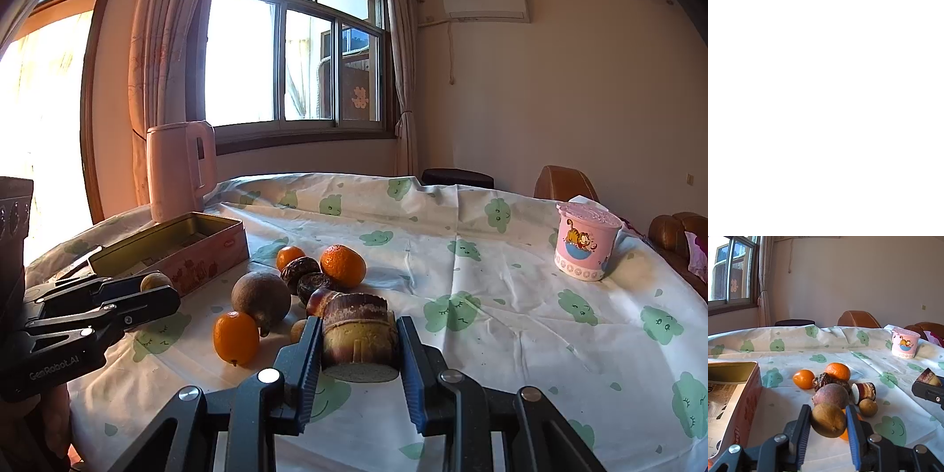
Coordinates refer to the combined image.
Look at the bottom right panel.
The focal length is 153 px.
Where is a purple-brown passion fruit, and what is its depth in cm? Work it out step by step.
Location: (830, 396)
Edges: (815, 393), (849, 397)
Size in pixels = √((849 - 815)² + (397 - 393)²) = 34 px
Real size ≈ 4.4 cm
Distance = focal length · real size / size in pixels = 153 · 4.4 / 34 = 19.8 cm
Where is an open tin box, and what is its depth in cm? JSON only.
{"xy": [752, 399], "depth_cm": 19.6}
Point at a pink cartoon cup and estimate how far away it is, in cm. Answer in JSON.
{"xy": [905, 344], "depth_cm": 44.6}
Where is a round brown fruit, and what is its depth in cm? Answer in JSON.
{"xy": [829, 421], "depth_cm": 10.3}
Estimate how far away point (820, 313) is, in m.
2.476
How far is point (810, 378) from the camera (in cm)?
26.0
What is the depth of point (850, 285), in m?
2.261
